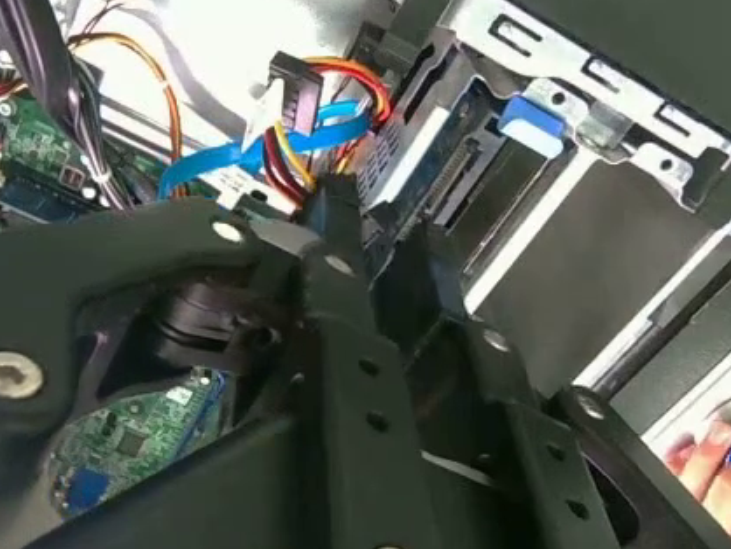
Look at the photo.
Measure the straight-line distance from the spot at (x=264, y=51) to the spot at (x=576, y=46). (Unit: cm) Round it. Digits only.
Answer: 20
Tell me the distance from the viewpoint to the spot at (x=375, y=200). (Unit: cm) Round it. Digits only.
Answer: 20
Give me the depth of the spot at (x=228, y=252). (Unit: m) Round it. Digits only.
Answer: 0.10
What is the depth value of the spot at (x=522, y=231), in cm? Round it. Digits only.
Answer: 20
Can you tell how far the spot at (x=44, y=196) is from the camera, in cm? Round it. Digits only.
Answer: 33
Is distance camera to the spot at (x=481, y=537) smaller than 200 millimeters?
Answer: Yes.
